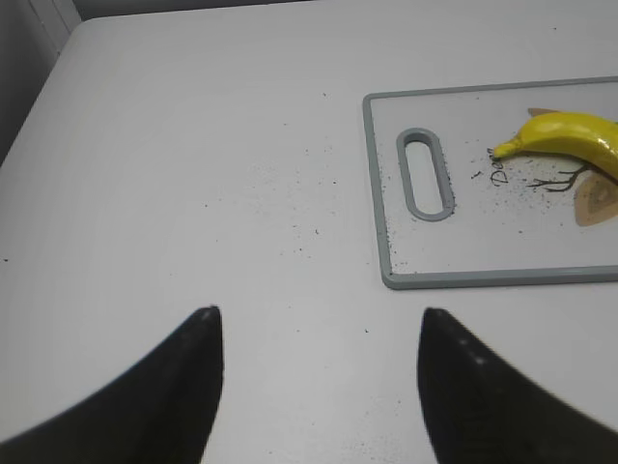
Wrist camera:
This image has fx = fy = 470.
> Looking at this frame, how far are the fingertips from the board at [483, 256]?
287 mm.
